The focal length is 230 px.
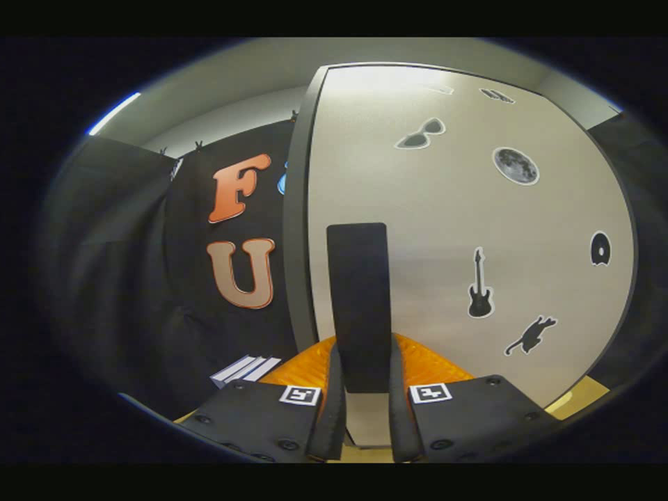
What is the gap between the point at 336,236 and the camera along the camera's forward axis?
11.0 centimetres

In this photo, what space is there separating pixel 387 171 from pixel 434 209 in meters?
0.045

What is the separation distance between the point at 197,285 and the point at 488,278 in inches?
39.26

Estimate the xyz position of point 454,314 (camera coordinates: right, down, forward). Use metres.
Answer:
(0.081, 0.050, 0.134)

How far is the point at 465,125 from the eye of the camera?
14.0 cm

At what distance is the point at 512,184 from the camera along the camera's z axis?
0.422ft

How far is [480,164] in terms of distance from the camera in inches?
5.33

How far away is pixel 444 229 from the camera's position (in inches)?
5.46

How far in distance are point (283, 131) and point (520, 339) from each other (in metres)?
1.048

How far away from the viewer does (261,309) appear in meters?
0.756

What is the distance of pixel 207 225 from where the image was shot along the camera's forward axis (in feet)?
2.797

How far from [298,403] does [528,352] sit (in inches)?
7.24

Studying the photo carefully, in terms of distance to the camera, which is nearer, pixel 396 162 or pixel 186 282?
pixel 396 162

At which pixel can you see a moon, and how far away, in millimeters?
[515, 166], 128 millimeters

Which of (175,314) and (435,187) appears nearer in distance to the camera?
(435,187)

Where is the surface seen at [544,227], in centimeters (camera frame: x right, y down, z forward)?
(16.2, -2.4, 12.0)

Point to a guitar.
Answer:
(476, 290)

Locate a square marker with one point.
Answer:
[300, 395]

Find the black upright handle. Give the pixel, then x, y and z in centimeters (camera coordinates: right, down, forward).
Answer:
(358,292), at (1.1, 2.4, 10.9)

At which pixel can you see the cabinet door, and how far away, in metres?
(438, 223), 0.140 metres

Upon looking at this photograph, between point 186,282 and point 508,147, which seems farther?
point 186,282

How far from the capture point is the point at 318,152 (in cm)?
16.1

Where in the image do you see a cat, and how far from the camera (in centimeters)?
[531,334], 11.8 centimeters
